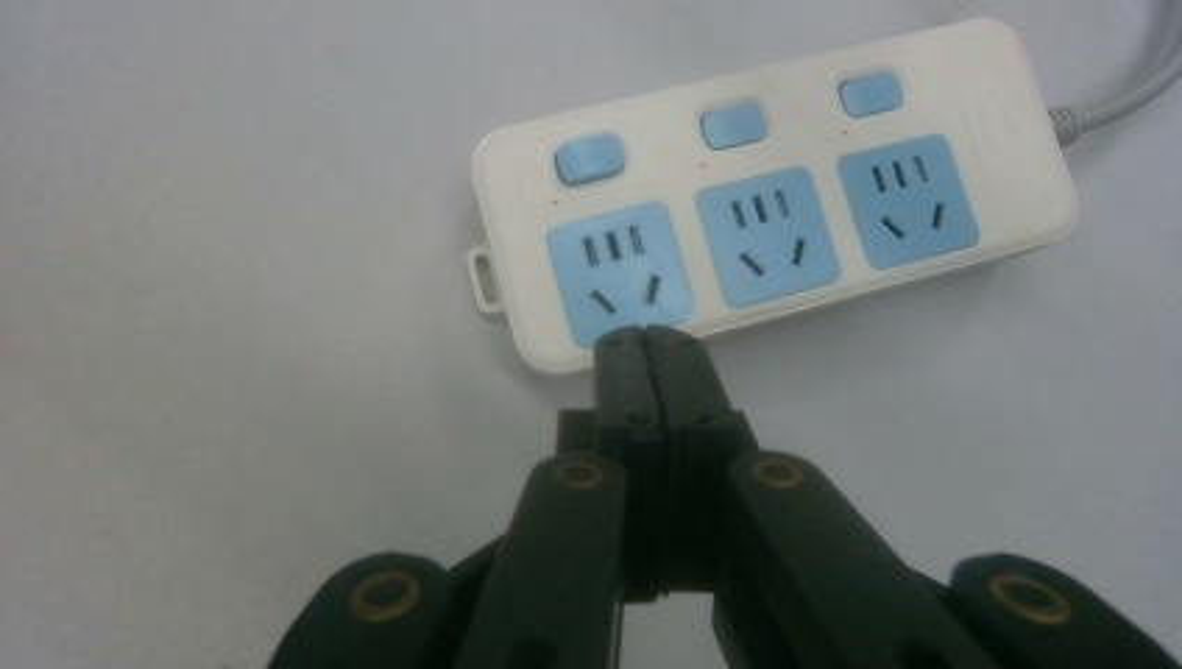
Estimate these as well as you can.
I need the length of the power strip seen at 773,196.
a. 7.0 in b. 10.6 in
a
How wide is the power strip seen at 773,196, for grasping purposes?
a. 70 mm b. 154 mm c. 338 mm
a
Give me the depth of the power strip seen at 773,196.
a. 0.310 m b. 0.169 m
b
